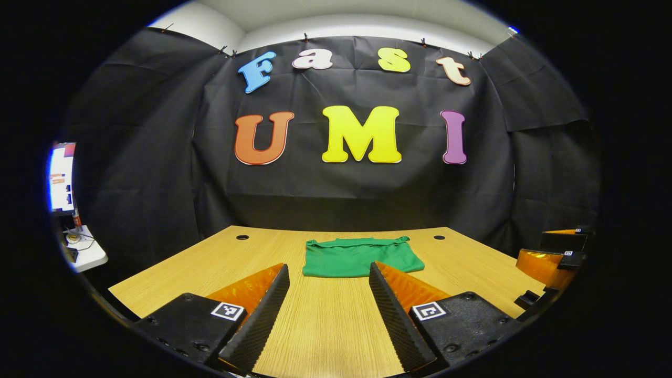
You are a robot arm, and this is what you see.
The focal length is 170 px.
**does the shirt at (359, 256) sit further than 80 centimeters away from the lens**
No.

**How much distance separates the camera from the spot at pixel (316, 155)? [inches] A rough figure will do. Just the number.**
26

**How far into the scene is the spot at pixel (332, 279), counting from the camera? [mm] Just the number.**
360

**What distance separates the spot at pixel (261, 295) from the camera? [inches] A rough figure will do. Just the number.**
3

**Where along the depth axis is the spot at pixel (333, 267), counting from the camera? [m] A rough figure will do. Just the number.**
0.41

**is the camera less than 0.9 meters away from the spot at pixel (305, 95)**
Yes.

